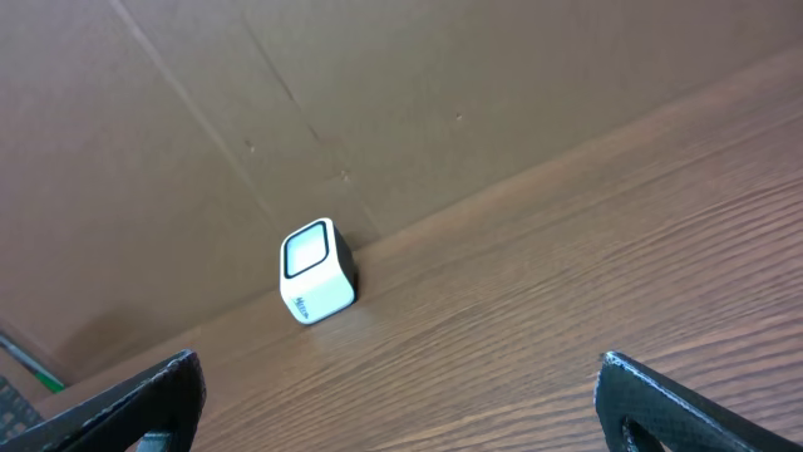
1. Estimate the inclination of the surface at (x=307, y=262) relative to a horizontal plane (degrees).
approximately 14°
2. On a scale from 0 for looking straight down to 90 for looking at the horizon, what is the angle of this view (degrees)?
approximately 68°
